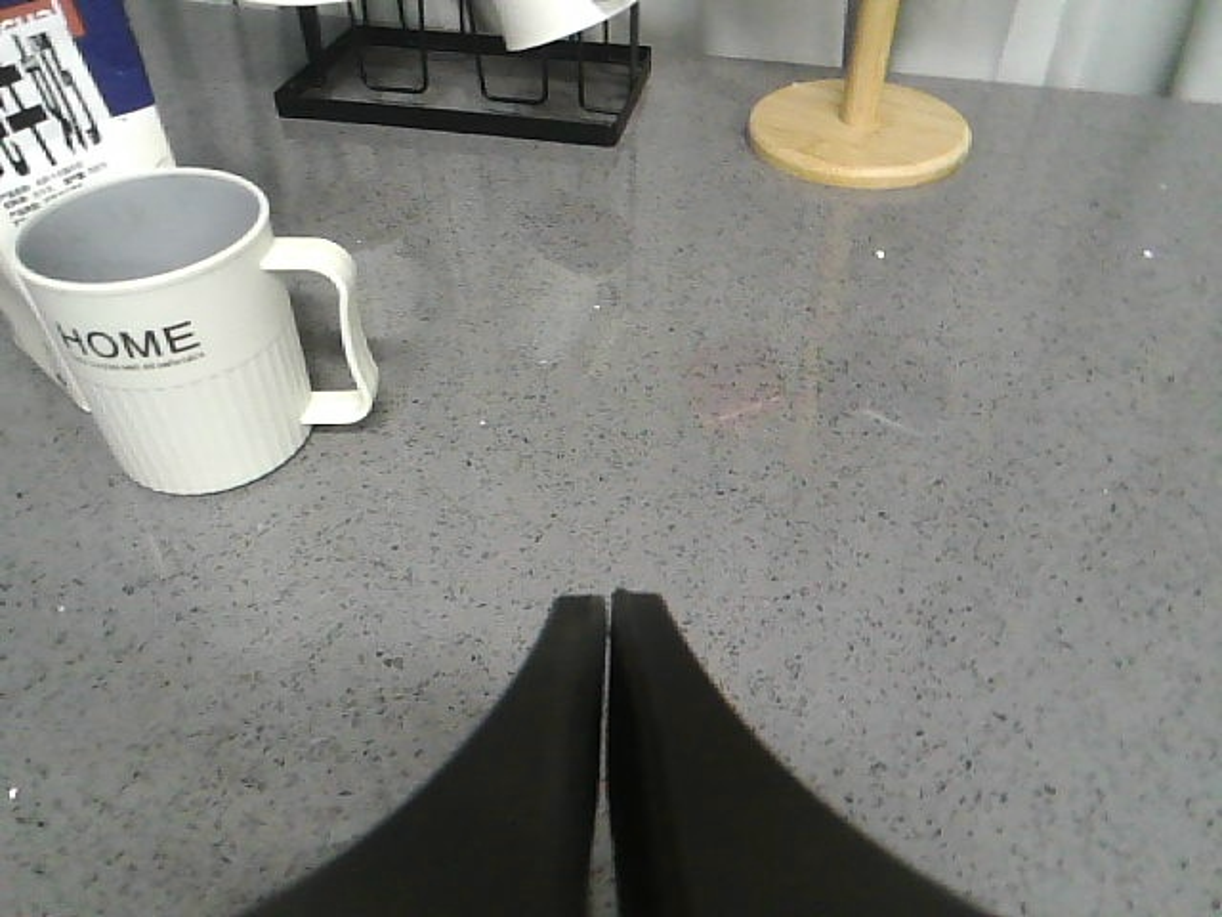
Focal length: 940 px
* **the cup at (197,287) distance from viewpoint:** 31 centimeters
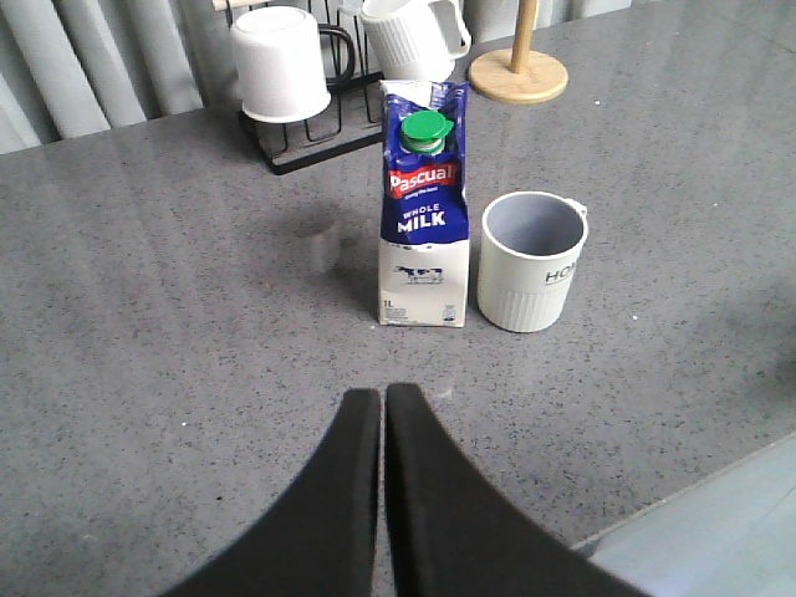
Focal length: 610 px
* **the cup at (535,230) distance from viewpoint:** 54 centimeters
